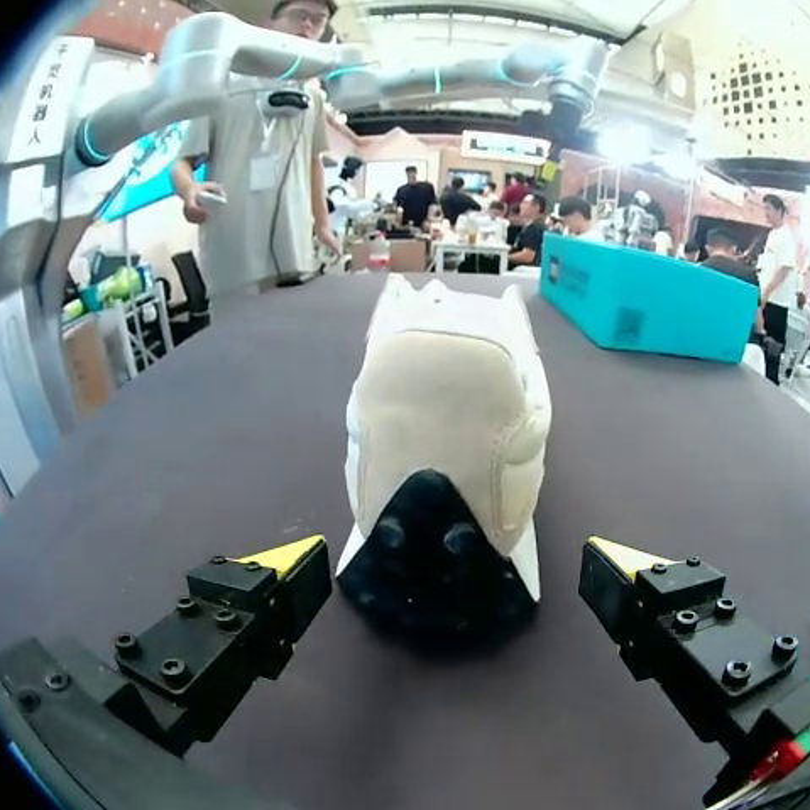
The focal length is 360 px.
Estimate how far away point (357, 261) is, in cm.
256.7
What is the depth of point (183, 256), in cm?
134.2
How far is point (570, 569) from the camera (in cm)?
16.4
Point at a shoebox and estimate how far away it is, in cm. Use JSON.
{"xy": [641, 301], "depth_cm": 42.0}
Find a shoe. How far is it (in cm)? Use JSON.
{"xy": [450, 411], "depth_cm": 10.0}
